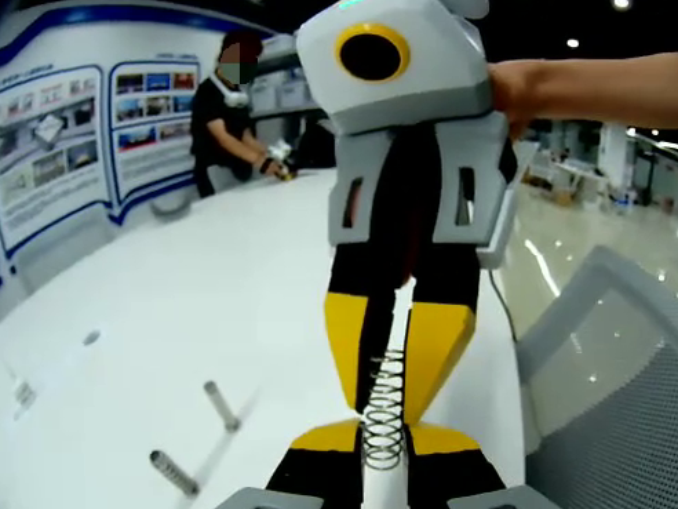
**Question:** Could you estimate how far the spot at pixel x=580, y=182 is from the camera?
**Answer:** roughly 386.1 centimetres

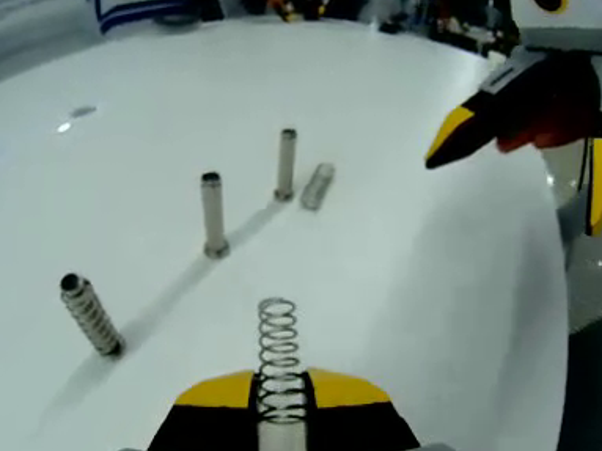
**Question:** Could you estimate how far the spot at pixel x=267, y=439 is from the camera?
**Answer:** roughly 13.1 centimetres

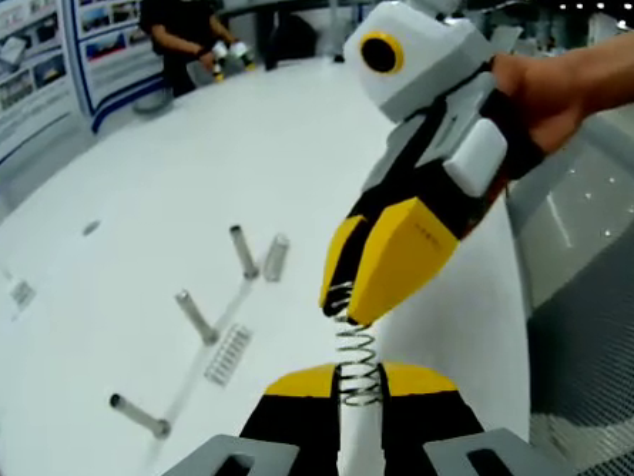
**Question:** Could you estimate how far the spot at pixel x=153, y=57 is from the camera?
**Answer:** roughly 194.0 centimetres

